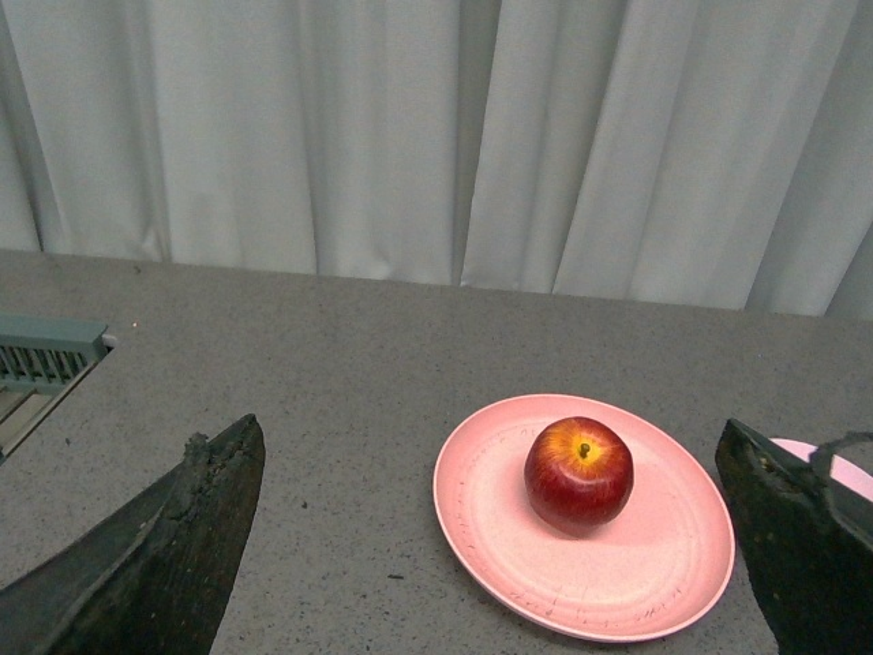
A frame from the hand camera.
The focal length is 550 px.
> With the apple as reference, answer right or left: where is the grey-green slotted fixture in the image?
left
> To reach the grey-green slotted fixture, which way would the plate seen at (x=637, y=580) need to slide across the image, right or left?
left
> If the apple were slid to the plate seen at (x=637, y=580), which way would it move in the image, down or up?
down
